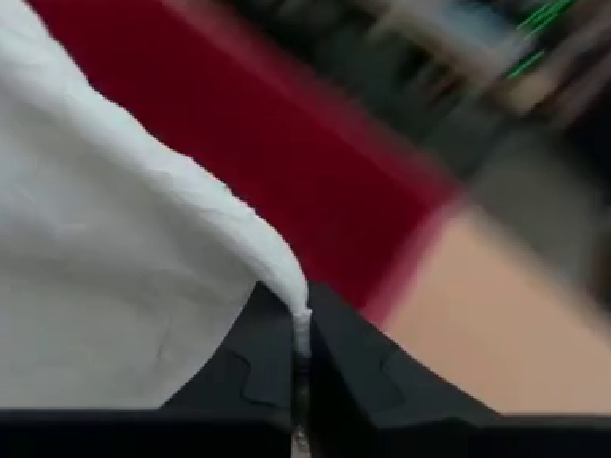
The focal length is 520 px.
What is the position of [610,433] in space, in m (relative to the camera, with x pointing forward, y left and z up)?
(0.038, -0.021, -0.014)

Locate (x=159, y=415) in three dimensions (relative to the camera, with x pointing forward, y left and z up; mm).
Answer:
(35, 10, -13)

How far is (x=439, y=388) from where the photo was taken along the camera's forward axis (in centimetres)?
6.6

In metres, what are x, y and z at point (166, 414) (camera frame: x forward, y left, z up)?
(0.035, 0.010, -0.013)

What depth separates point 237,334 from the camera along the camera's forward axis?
0.079m

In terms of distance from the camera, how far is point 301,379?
88mm

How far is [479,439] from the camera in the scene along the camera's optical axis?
0.132 ft

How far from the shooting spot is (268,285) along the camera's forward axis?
100mm

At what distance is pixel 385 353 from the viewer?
0.075m

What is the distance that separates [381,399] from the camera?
2.48 inches

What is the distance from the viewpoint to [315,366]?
0.271 feet

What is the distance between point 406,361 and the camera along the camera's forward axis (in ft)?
0.241
